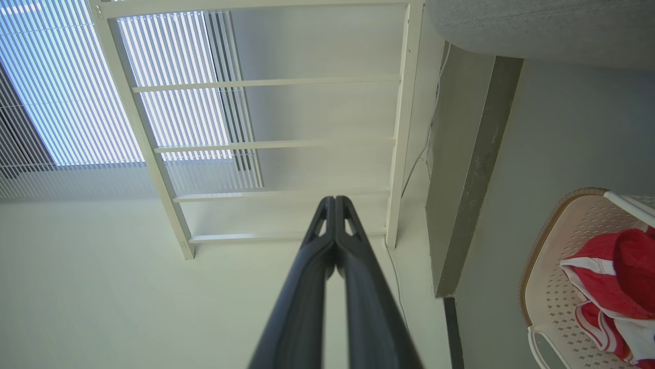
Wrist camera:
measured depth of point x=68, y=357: 0.93 meters
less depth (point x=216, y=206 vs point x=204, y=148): point x=204, y=148
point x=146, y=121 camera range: 0.79 meters
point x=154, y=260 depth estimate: 1.07 meters
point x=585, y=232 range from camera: 0.35 meters
